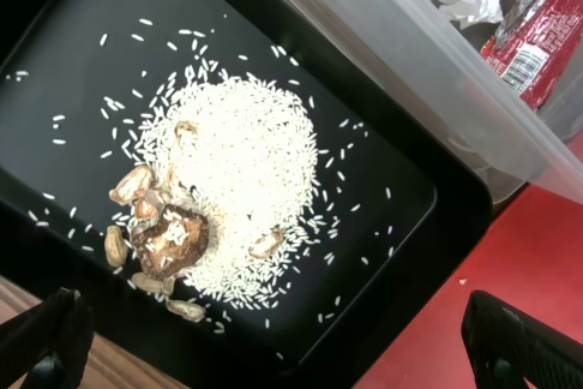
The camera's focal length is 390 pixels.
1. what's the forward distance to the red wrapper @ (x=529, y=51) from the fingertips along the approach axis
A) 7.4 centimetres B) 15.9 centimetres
B)
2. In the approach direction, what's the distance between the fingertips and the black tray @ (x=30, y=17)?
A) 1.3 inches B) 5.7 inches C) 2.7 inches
B)
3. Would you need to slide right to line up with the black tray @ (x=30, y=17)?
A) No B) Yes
A)
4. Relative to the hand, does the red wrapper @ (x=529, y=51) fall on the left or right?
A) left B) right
B)
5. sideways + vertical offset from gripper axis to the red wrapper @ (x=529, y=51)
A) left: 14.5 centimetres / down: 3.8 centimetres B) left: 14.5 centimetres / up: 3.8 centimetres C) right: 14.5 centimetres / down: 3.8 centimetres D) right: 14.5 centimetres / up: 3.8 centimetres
D)
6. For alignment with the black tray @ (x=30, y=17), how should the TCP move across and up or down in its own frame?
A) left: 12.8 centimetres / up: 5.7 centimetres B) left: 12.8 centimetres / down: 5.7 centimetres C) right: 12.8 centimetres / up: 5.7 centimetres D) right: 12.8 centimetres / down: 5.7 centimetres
A)
